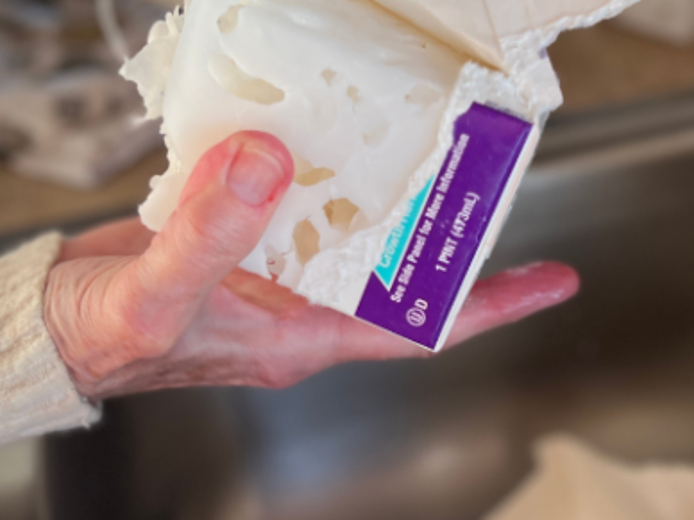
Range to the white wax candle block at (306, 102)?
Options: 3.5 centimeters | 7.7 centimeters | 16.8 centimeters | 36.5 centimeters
36.5 centimeters
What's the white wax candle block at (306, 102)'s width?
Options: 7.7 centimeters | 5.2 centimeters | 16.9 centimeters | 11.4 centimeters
7.7 centimeters
